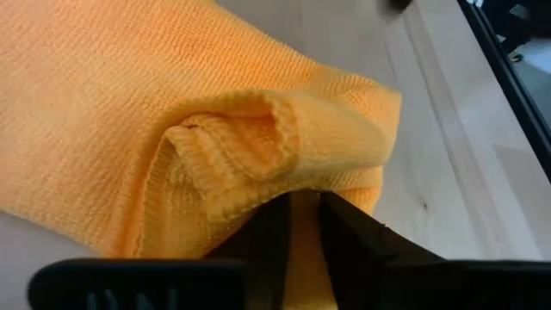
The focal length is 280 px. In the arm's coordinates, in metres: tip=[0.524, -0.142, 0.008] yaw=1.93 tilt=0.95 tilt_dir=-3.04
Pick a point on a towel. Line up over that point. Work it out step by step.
Towel: pixel (175, 120)
Where the gripper would land: (303, 206)
Error right in the image ≈ -0.052 m
Error up in the image ≈ 0.021 m
Image right, in the arm's axes = (cos(yaw), sin(yaw)) = (cos(1.93), sin(1.93)) = (-0.352, 0.936)
Image up, in the arm's axes = (-sin(yaw), cos(yaw)) = (-0.936, -0.352)
Move = error right * image right + error up * image up = -0.052 * (-0.352, 0.936) + 0.021 * (-0.936, -0.352) = (-0.001, -0.056) m
Target = tip + move = (0.524, -0.142) + (-0.001, -0.056) = (0.523, -0.198) m
Length of the move = sqrt((-0.001)^2 + (-0.056)^2) = 0.056 m
Lined up before moving (within 0.02 m)? 0.056 >= 0.02, so no
